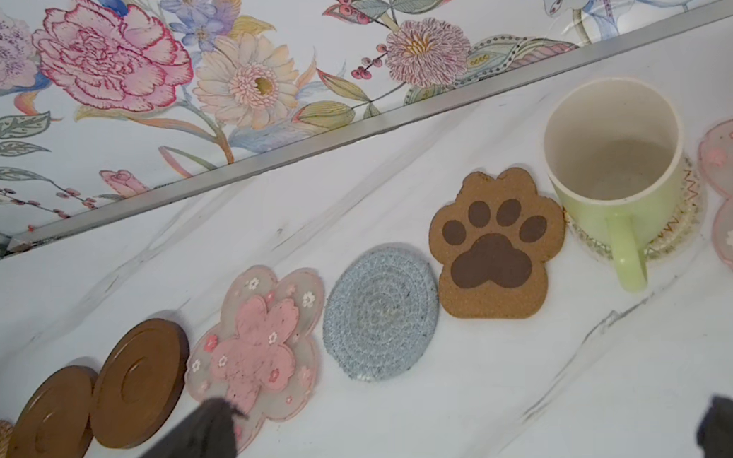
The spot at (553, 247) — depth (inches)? 14.0 in
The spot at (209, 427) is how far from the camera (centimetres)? 10.1 cm
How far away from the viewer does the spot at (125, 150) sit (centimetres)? 64.2 cm
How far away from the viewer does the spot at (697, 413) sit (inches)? 10.9 in
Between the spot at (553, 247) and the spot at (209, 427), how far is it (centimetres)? 30.9 cm
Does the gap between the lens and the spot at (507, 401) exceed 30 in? no
